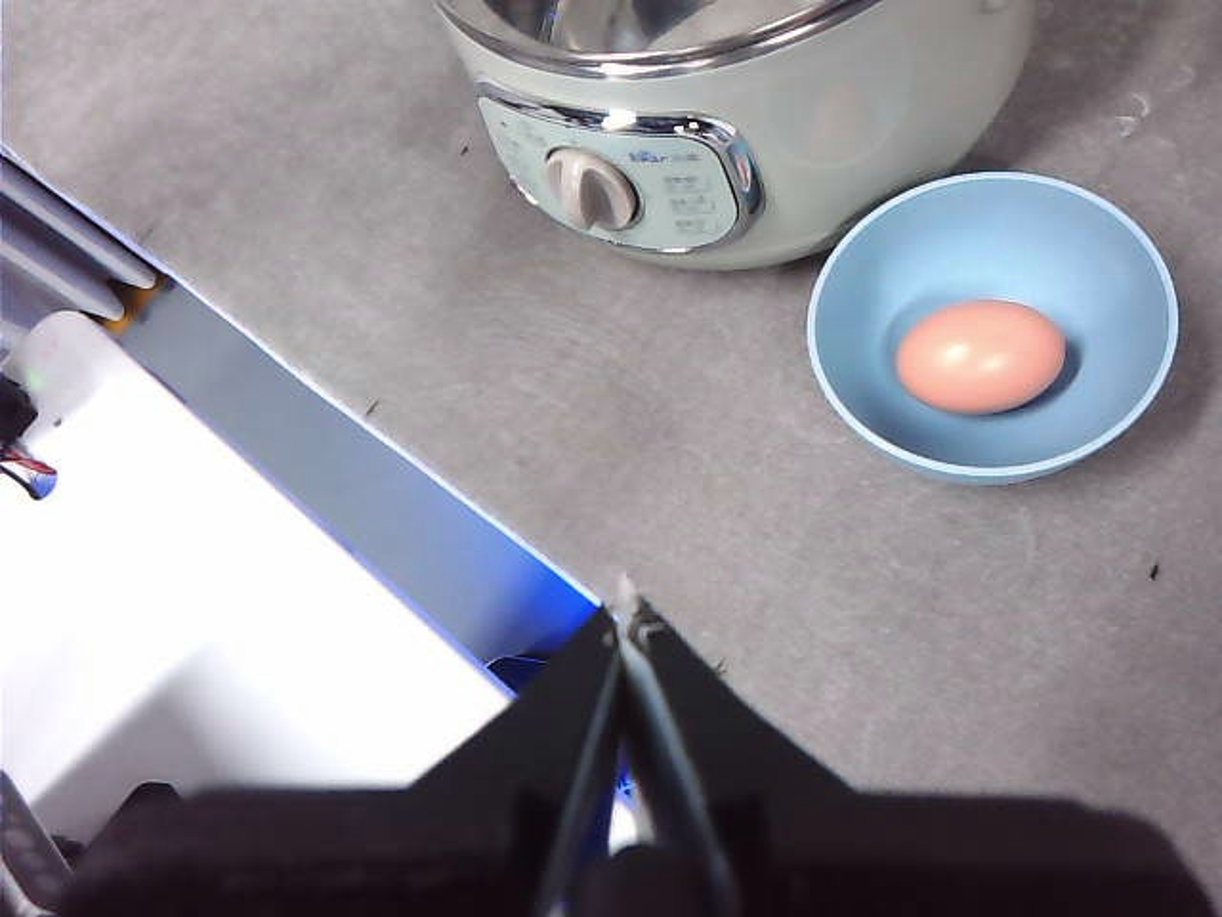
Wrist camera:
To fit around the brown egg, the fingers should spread 0.043 m.
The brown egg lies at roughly 0.321 m from the camera.
